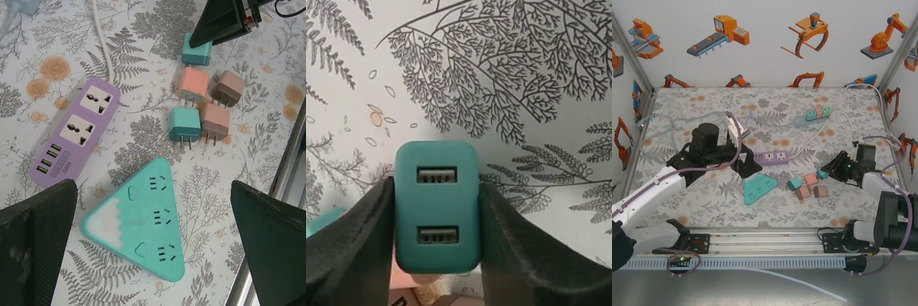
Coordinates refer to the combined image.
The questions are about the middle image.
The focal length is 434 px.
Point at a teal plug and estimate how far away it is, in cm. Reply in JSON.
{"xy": [437, 236], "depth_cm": 12.9}
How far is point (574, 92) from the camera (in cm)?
13.3
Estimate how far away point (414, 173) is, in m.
0.132
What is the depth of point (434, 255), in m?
0.127
